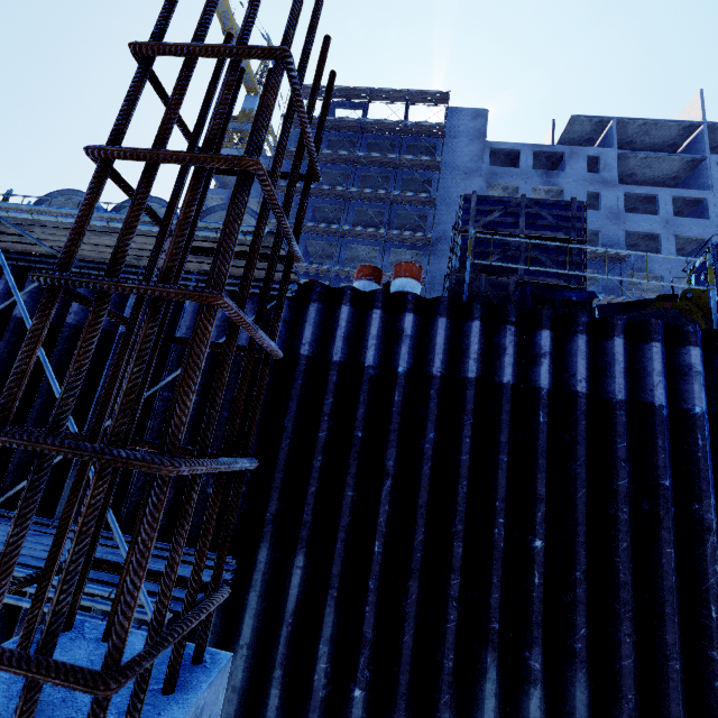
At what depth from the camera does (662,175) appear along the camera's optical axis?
116 ft

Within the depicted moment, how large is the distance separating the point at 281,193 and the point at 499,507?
3643cm

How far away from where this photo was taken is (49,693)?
2.87 feet

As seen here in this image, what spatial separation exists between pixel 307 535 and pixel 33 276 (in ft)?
15.2

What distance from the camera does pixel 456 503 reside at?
4758 millimetres

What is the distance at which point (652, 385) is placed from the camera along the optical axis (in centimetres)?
496

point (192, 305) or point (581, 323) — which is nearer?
point (581, 323)

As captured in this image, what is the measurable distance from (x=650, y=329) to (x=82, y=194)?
10.4 meters

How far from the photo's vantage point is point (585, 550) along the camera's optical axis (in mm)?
4488

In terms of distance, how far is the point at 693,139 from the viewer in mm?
34750

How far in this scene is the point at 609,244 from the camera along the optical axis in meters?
31.2

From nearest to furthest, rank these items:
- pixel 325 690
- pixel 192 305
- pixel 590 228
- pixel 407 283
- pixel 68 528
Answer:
1. pixel 68 528
2. pixel 325 690
3. pixel 192 305
4. pixel 407 283
5. pixel 590 228

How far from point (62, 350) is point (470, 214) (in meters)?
7.49

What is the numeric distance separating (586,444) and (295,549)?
13.5 feet

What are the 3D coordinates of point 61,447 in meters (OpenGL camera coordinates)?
(-0.65, -0.19, -0.79)

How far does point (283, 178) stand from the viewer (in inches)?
61.7

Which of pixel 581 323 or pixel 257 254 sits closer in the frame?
pixel 257 254

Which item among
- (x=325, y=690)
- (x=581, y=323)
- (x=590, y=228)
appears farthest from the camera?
(x=590, y=228)

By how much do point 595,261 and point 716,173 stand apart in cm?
1466

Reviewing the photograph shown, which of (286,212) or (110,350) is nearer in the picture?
(286,212)

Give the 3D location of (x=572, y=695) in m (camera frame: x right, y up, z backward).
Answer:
(2.46, -3.87, -4.14)

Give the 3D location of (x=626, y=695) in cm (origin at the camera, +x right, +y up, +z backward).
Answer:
(304, -382, -408)

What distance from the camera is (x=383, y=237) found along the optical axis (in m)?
32.2
